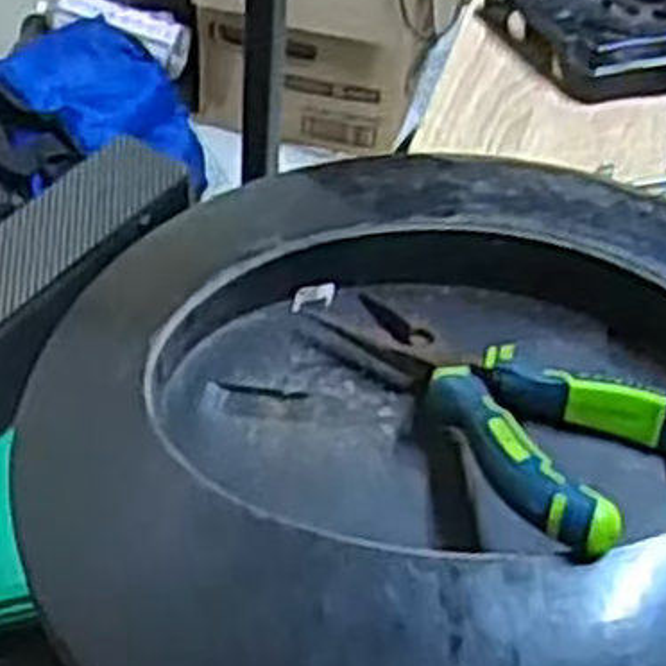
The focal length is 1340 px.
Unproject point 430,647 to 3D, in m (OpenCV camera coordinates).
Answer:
(0.029, 0.094, 0.401)

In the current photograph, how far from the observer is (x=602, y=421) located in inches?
18.65

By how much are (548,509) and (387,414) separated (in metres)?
0.097

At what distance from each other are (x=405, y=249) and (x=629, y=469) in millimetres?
119

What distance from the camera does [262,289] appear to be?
0.521m

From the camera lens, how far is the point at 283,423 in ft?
1.609

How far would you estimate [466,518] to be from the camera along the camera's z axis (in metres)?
0.461

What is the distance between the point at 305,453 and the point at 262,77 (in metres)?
0.430

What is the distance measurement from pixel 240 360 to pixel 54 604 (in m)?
0.118

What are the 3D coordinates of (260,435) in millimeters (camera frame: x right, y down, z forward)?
(-26, 37, 487)

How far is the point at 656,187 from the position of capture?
1.943 feet

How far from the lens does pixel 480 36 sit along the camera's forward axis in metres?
0.663

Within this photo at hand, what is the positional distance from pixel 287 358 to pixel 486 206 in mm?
96

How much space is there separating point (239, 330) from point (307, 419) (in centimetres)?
4.9

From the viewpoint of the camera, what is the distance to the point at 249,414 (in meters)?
0.494

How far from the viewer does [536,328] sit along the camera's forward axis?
1.680ft

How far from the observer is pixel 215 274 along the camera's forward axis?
0.506m

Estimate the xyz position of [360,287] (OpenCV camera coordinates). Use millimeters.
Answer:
(11, -18, 532)
